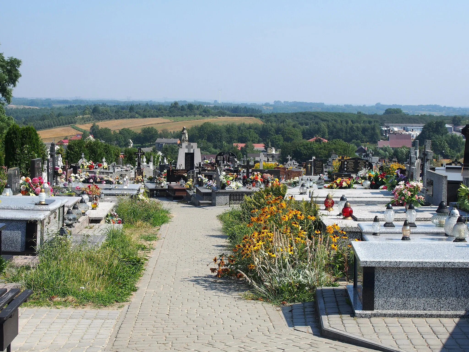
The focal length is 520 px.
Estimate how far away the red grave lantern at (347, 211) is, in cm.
973.4
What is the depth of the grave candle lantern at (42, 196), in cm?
935.2
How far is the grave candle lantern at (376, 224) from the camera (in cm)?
759.4
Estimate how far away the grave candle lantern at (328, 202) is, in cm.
1048.4
